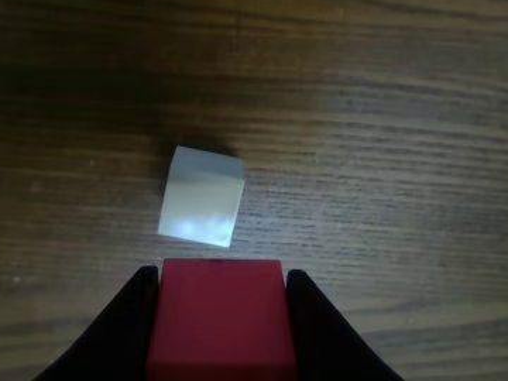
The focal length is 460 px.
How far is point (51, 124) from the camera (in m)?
0.175
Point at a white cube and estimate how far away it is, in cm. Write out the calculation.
Location: (202, 196)
Edge pixels: (193, 240), (211, 153)
Apparent size = √((211 - 193)² + (240 - 153)²) = 89 px
Actual size ≈ 3.2 cm
Depth = focal length × actual size / apparent size = 460 × 3.2 / 89 = 16.5 cm
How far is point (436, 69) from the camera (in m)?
0.172
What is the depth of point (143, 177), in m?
0.180
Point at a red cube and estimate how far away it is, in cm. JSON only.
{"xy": [222, 325], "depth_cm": 8.0}
